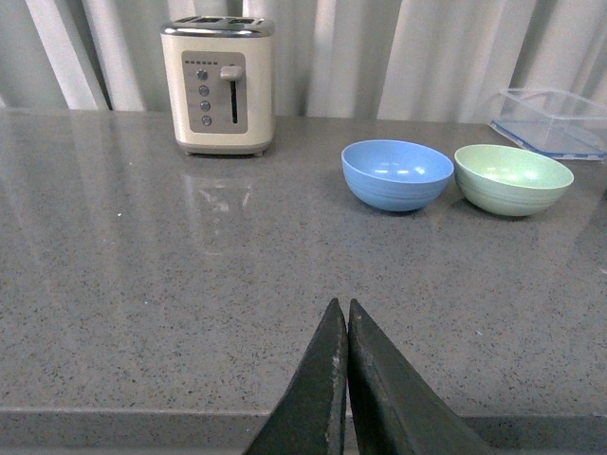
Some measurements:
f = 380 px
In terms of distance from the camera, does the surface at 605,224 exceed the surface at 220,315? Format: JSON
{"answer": true}
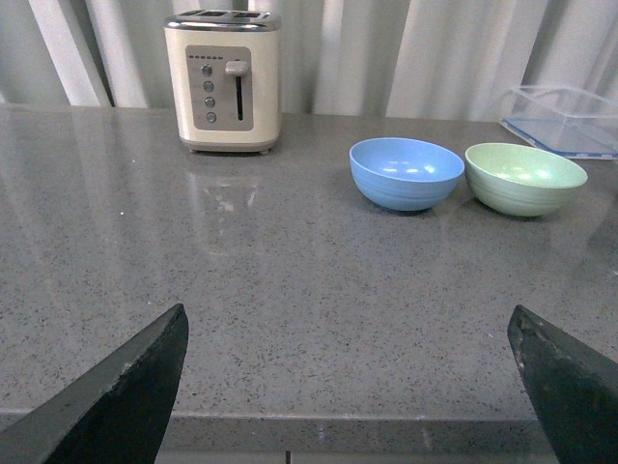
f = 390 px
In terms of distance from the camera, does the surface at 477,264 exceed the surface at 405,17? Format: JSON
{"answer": false}
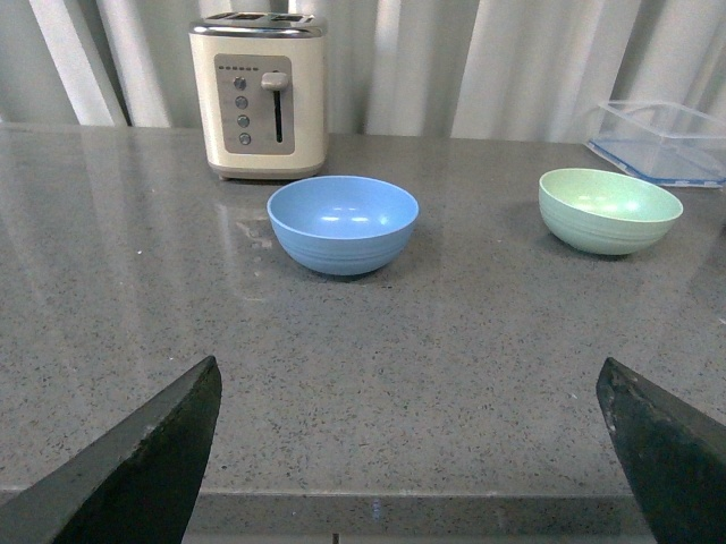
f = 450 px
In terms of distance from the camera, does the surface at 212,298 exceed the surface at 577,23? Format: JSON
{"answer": false}
